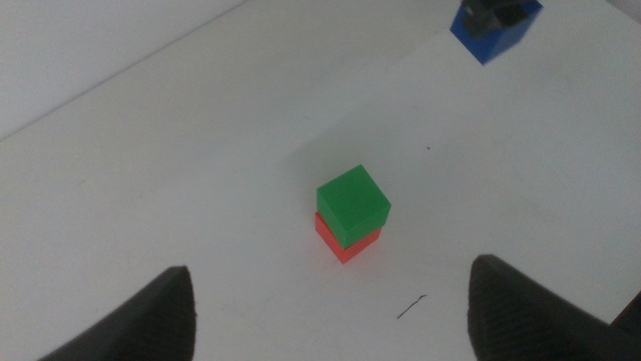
> Is the breadth of the green cube at pixel (353, 204) smaller than 10 cm?
[A] Yes [B] No
[A] Yes
> So how far away from us is the blue cube at pixel (486, 45) in this picture?
[A] 19.6 cm [B] 5.5 cm [C] 36.8 cm [D] 10.4 cm
[C] 36.8 cm
> The green cube at pixel (353, 204) and the blue cube at pixel (486, 45): distance?
[A] 17.0 cm [B] 8.3 cm
[A] 17.0 cm
> please estimate depth for the green cube at pixel (353, 204)
[A] 20.0 cm [B] 39.8 cm
[B] 39.8 cm
